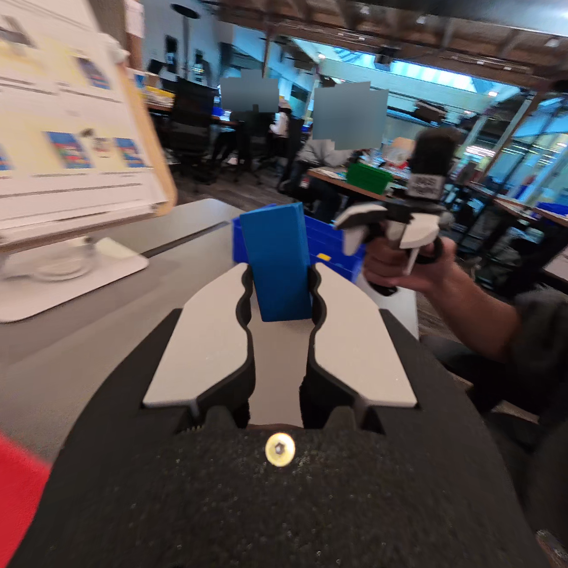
Question: What's the distance from my viewpoint to the blue bin located at column 329, row 245 in cm? Use a full sentence.
Answer: The depth at the blue bin located at column 329, row 245 is 65.8 centimetres.

Question: Tell me how far into the scene the tabletop located at column 92, row 313 sits, measured from the camera. Give it in cm. Use a full sentence.
Answer: The depth at the tabletop located at column 92, row 313 is 36.3 centimetres.

Question: What depth would a depth sensor at the camera report for point column 350, row 305 in cm? Use a full sentence.
Answer: The distance from the camera to point column 350, row 305 is 9.5 centimetres.

Question: Please report the distance between the lens and the block located at column 278, row 264. Give it in cm. Use a full sentence.
Answer: The depth at the block located at column 278, row 264 is 12.0 centimetres.

Question: Of point column 117, row 517 and point column 494, row 61, which has the smaller depth? Use a full sentence.
Answer: Comparing point column 117, row 517 and point column 494, row 61, the smaller distance from the camera belongs to point column 117, row 517.

Question: For point column 242, row 175 and point column 205, row 295, which is farther from the camera? Use a full sentence.
Answer: From the camera's viewpoint, the farther of point column 242, row 175 and point column 205, row 295 is point column 242, row 175.

Question: depth from camera for point column 216, row 258
Give it in cm. Use a full sentence.
Answer: As far as I can tell, point column 216, row 258 is 56.8 centimetres from the camera.

Question: Can you estimate how far the tabletop located at column 92, row 313 is from point column 306, row 197 in cm? Use a full sentence.
Answer: distance from point column 306, row 197 to the tabletop located at column 92, row 313 is roughly 227.4 centimetres

